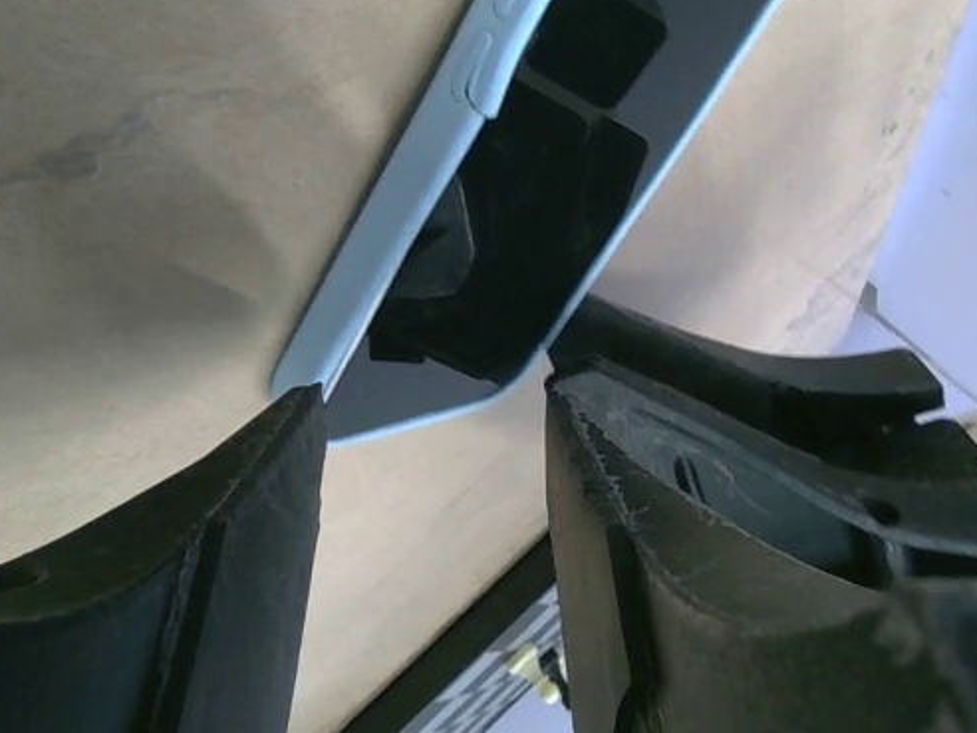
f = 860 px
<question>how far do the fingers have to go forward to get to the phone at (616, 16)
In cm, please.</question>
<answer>4.7</answer>
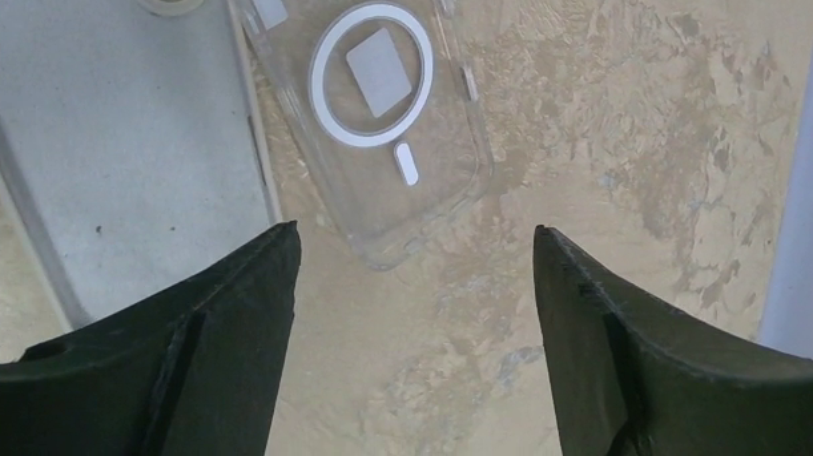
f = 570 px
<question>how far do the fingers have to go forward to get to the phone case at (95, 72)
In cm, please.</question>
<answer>4.8</answer>
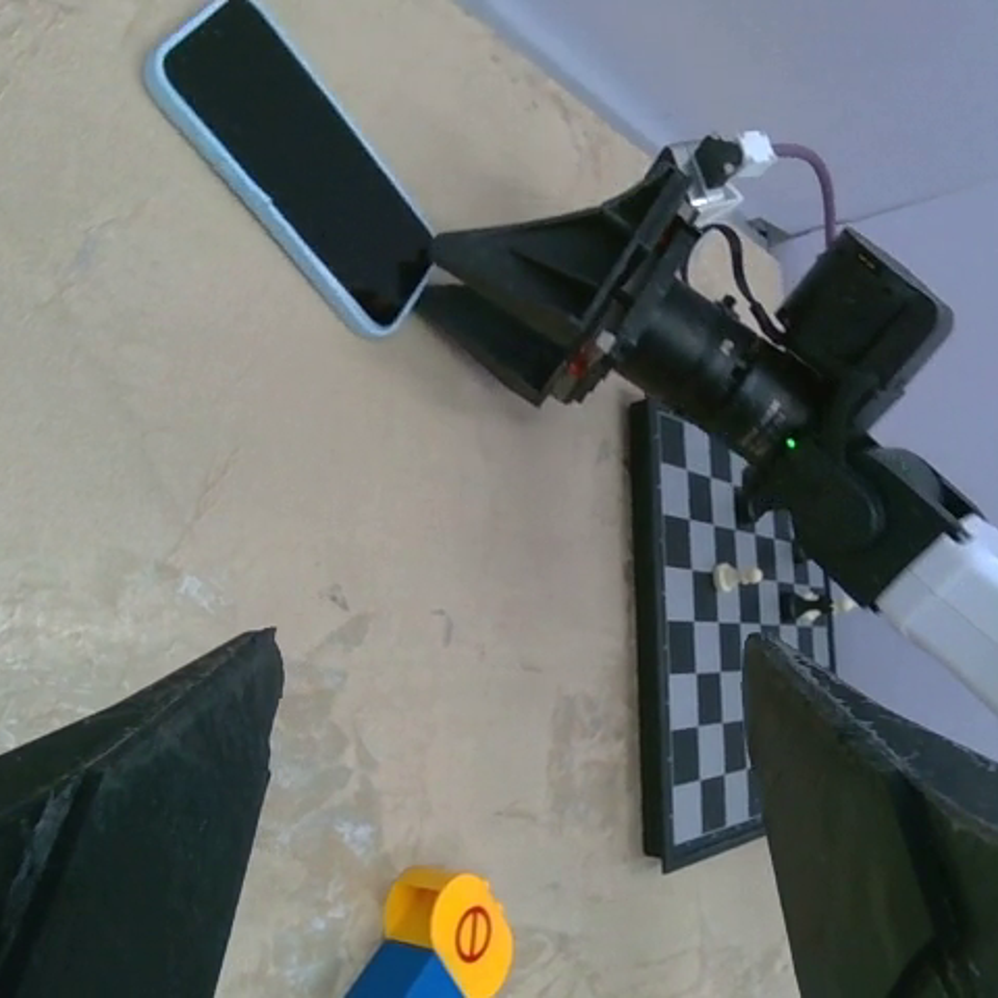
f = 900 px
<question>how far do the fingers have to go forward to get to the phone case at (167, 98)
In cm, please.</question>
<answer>28.1</answer>
